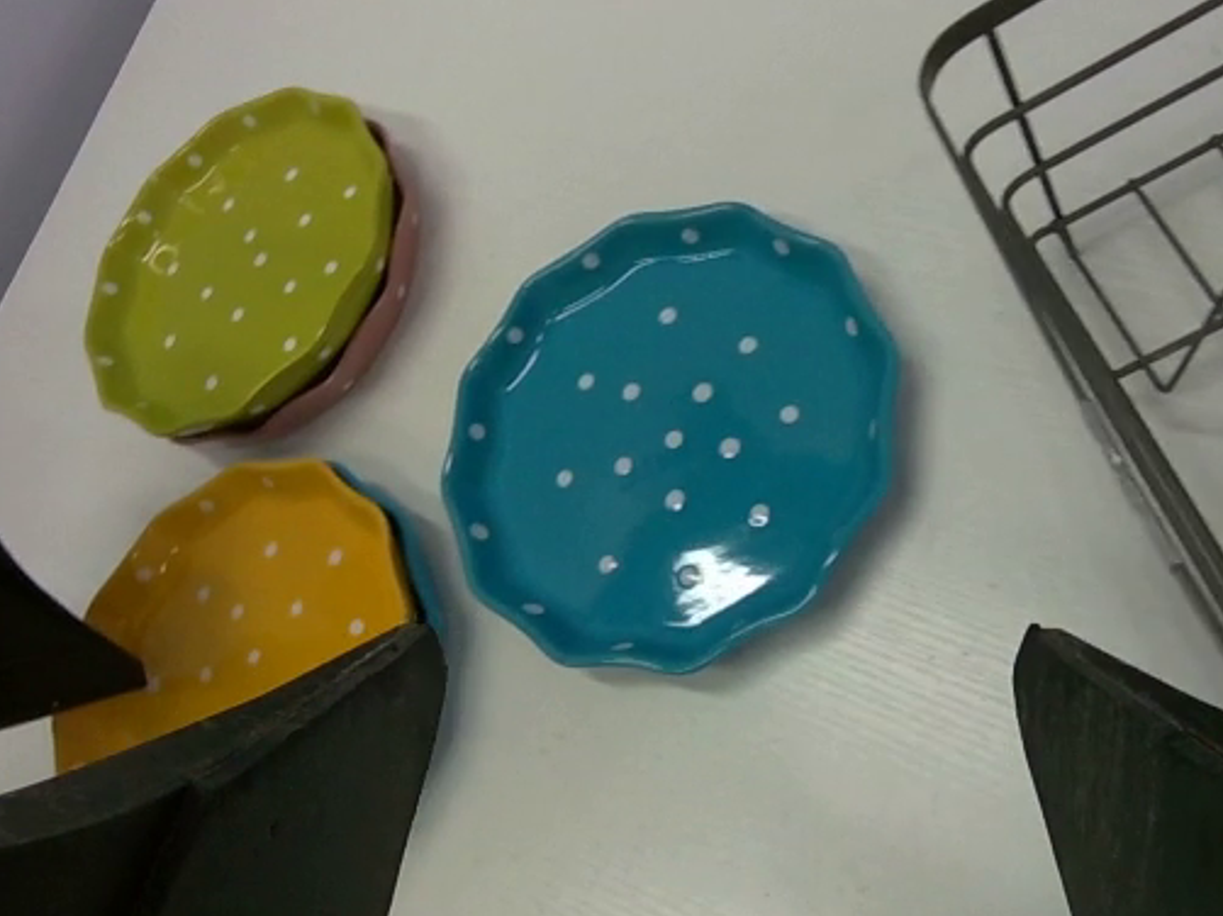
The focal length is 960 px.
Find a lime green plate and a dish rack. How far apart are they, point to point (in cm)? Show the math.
Lime green plate: pixel (242, 261), depth ≈ 49.3 cm
Dish rack: pixel (1219, 322), depth ≈ 32.9 cm
Offset in the image plane ≈ 42.5 cm
Depth offset = 49.3 - 32.9 = 16.4 cm
Distance = √(offset in the image plane² + depth offset²) = √(42.5² + 16.4²) = 45.6 cm
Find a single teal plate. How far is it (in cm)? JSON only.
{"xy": [678, 434], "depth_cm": 39.1}
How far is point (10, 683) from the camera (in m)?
0.36
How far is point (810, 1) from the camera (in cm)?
44.0
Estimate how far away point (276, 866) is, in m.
0.10
